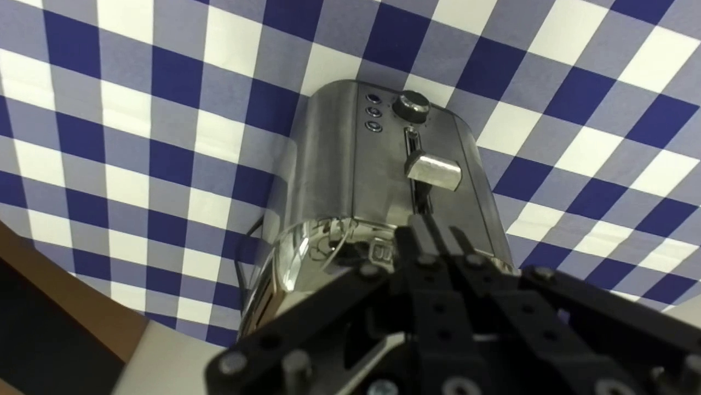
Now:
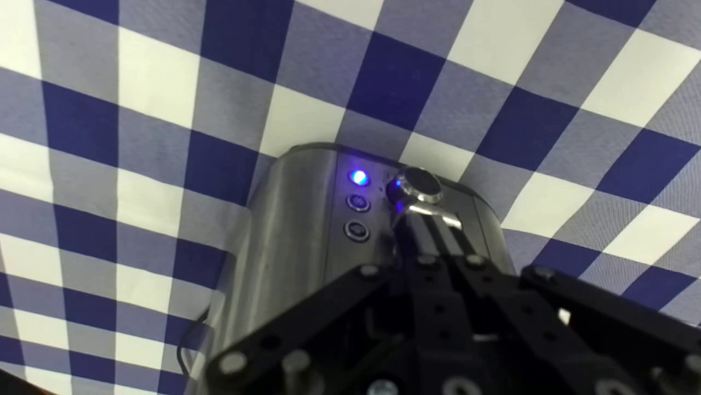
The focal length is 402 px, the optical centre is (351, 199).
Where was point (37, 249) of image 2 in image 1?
[133, 177]
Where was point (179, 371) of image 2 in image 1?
[236, 283]
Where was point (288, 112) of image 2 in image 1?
[321, 60]
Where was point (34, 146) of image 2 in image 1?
[141, 94]
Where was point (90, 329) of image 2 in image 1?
[164, 246]
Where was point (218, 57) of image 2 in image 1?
[274, 24]
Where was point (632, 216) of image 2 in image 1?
[573, 136]
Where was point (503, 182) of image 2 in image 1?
[477, 109]
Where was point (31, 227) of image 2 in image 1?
[131, 159]
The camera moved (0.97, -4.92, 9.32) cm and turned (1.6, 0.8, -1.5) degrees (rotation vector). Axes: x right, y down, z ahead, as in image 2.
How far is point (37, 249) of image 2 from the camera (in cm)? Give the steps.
Match in image 1: (133, 177)
Lens distortion: small
Corrected for the turn = (133, 177) rotated by (-1.6, -0.8, 1.5) degrees = (126, 182)
Parallax in x = 126 - 37 = 89 px
Pixels from centre = 126 - 351 = -225 px
Depth = (focal length * move right - pixels from centre * move ahead) / parallax = (402 * 0.97 - (-225) * 9.32) / 89 = (389.94 - (-2097)) / 89 = 2486.94 / 89 = 27.9 cm
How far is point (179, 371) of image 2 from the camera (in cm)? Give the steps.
Match in image 1: (236, 283)
Lens distortion: small
Corrected for the turn = (236, 283) rotated by (-1.6, -0.8, 1.5) degrees = (227, 292)
Parallax in y = 292 - 371 = -79 px
Pixels from centre = 292 - 199 = 93 px
Depth = (focal length * move down - pixels from centre * move ahead) / parallax = (402 * (-4.92) - 93 * 9.32) / (-79) = (-1977.84 - 866.76) / (-79) = -2844.6 / (-79) = 36.0 cm
